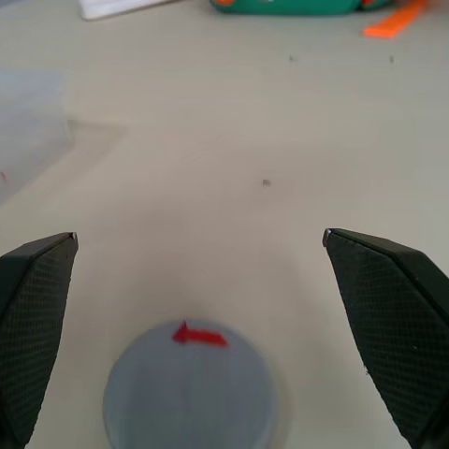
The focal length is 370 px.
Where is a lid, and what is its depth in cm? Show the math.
Position in the image: (190, 384)
Opposite edges: (107, 383), (274, 383)
Size in pixels = 274 − 107 = 167 px
True size ≈ 5.1 cm
Depth = focal length × true size ÷ size in pixels = 370 × 5.1 ÷ 167 = 11.3 cm
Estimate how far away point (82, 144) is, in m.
0.261
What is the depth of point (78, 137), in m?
0.269
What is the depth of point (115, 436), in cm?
10.4
